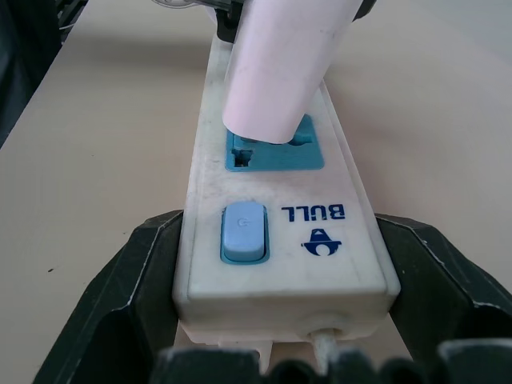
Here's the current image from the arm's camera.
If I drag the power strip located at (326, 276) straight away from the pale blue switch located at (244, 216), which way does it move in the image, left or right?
right

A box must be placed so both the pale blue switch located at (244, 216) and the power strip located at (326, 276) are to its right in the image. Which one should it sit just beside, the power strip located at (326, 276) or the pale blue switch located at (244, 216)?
the pale blue switch

